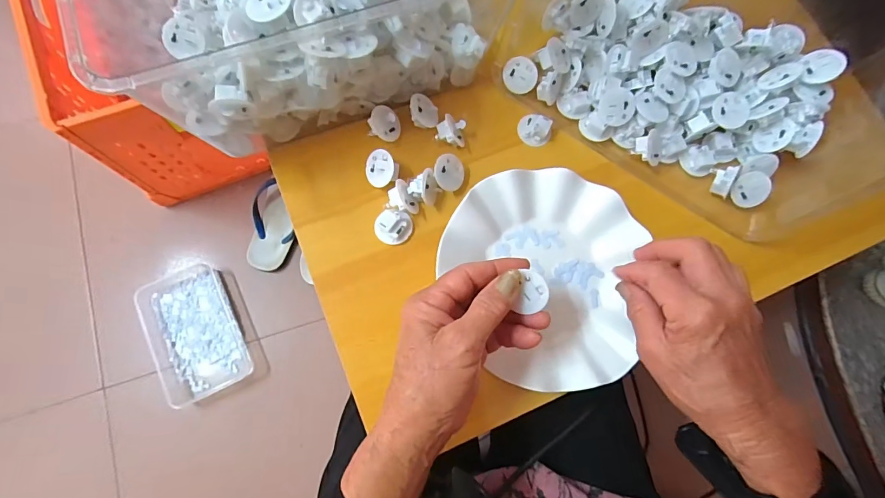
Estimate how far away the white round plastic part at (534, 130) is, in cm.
40.6
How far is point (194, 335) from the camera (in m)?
0.788
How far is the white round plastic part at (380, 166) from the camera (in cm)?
38.4
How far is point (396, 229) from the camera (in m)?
0.367
